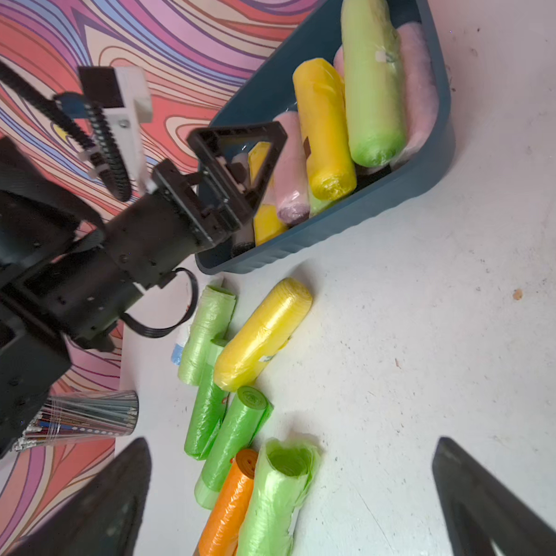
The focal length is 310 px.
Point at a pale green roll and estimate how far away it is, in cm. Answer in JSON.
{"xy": [372, 62], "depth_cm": 26.7}
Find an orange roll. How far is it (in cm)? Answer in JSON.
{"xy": [224, 537], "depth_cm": 35.7}
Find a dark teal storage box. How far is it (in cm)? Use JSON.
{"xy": [264, 97], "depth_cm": 45.3}
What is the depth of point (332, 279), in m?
0.365
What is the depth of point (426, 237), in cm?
29.7
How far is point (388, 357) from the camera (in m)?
0.300
